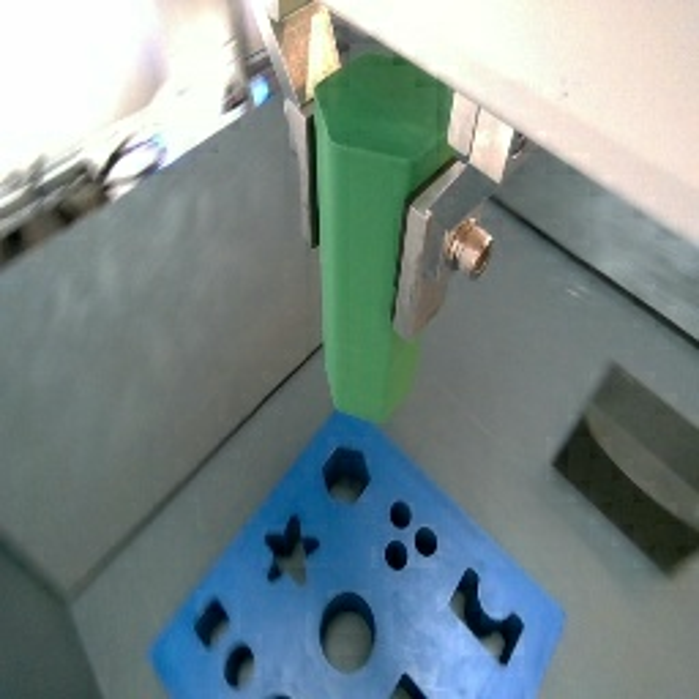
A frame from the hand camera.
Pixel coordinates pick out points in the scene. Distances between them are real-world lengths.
Judging from the image, how far is point <536, 662> from point <165, 146>?
~647 mm

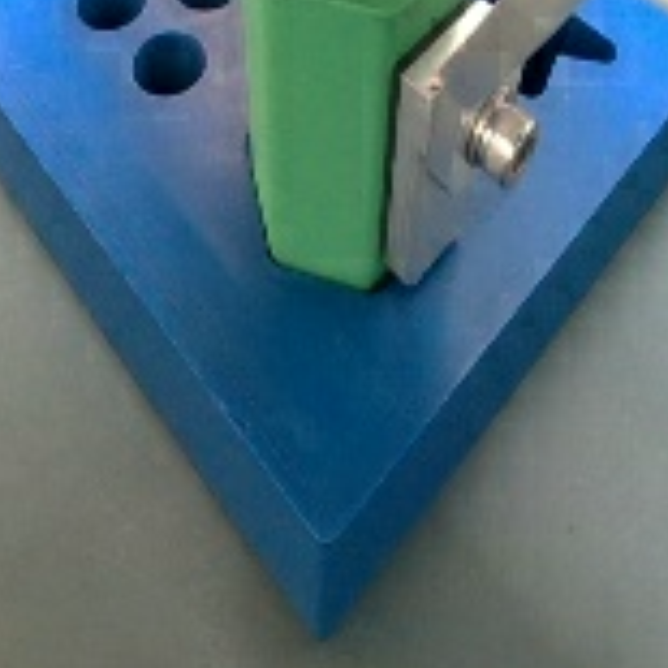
Judging from the image, how far is point <114, 118> from point <256, 652>?
~101 mm

